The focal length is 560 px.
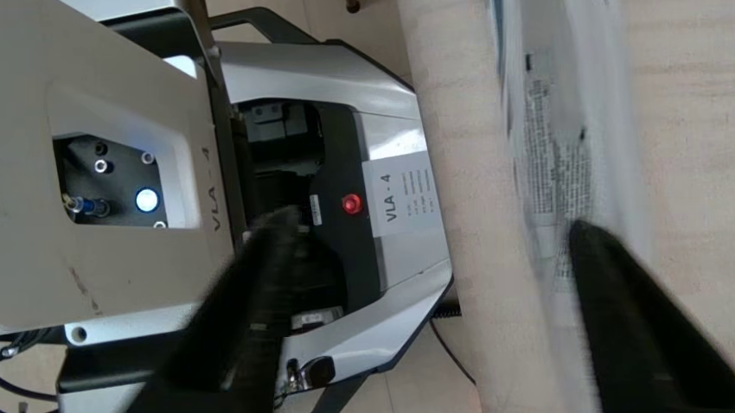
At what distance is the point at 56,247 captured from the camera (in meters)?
0.225

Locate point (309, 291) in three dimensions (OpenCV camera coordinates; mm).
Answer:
(-82, 122, 793)

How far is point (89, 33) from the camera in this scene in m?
0.287

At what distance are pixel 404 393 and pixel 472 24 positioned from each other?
0.800m

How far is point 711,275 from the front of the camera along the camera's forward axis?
20.3cm

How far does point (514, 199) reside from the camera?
0.722 ft

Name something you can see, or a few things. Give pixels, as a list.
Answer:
- bag [566, 110]

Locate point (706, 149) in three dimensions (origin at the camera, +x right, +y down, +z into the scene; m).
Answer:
(0.129, -0.022, 0.209)

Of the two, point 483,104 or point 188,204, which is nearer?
point 483,104

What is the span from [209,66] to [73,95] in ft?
0.675

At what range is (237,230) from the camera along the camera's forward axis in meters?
0.453

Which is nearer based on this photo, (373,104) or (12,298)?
(12,298)

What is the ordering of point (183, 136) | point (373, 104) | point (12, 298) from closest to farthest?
point (12, 298)
point (183, 136)
point (373, 104)

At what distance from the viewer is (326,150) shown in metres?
0.816

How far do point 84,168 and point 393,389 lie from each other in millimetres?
645

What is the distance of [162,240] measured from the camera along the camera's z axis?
0.322 meters

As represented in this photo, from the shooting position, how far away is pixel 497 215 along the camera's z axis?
0.722 feet

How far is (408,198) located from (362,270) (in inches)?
4.63
